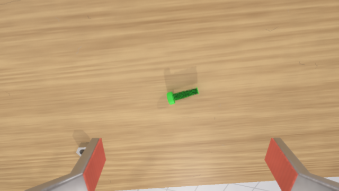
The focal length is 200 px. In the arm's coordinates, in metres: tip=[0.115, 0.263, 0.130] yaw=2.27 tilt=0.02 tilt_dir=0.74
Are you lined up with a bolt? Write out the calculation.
Bolt: at (180, 95)
Where the gripper would land: (179, 87)
Error right in the picture ≈ 0.002 m
Error up in the picture ≈ -0.003 m
Picture right, in the arm's axes = (cos(yaw), sin(yaw)) = (cos(2.27), sin(2.27)) = (-0.644, 0.765)
Picture up, in the arm's axes = (-sin(yaw), cos(yaw)) = (-0.765, -0.644)
Move = error right × picture right + error up × picture up = 0.002 × (-0.644, 0.765) + (-0.003) × (-0.765, -0.644) = (0.001, 0.003) m
Goal = tip + move = (0.115, 0.263) + (0.001, 0.003) = (0.116, 0.266) m
Distance to move = √(0.001² + 0.003²) = 0.003 m
Lined up (within 0.02 m)? 0.003 < 0.02, so yes
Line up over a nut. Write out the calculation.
Nut: at (81, 147)
Where the gripper would land: (179, 87)
Error right in the picture ≈ -0.110 m
Error up in the picture ≈ -0.072 m
Picture right, in the arm's axes = (cos(yaw), sin(yaw)) = (cos(2.27), sin(2.27)) = (-0.644, 0.765)
Picture up, in the arm's axes = (-sin(yaw), cos(yaw)) = (-0.765, -0.644)
Move = error right × picture right + error up × picture up = -0.110 × (-0.644, 0.765) + (-0.072) × (-0.765, -0.644) = (0.126, -0.038) m
Goal = tip + move = (0.115, 0.263) + (0.126, -0.038) = (0.241, 0.225) m
Distance to move = √(0.126² + (-0.038)²) = 0.132 m
Lined up before moving (within 0.02 m)? 0.132 ≥ 0.02, so no
